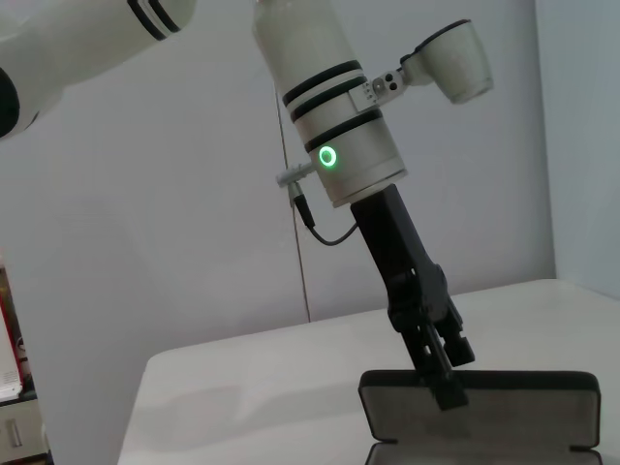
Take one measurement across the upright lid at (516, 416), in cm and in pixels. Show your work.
Real size ≈ 16.0 cm
Edge pixels: (366, 415), (598, 417)
Size in the image = √((598 − 366)² + (417 − 415)²) = 232 px
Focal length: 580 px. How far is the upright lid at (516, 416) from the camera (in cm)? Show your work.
Distance = focal length × real size ÷ size in the image = 580 × 16.0 ÷ 232 = 40.0 cm
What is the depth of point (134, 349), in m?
0.780
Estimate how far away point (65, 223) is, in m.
0.737
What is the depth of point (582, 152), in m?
0.748
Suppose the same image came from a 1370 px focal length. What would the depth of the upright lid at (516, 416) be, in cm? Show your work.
Distance = focal length × real size ÷ size in the image = 1370 × 16.0 ÷ 232 = 94.5 cm
